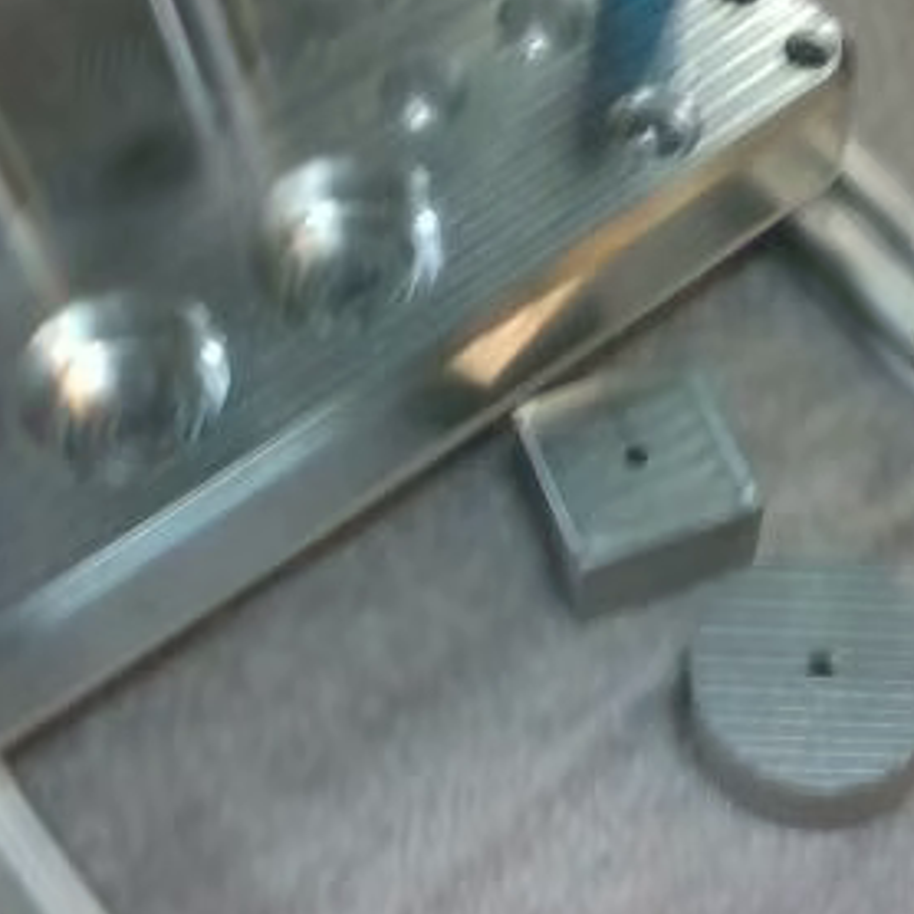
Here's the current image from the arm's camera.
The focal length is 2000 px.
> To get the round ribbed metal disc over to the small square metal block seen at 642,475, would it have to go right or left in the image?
left
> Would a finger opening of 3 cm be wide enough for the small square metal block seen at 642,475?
no
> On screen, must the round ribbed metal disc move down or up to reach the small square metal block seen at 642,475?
up
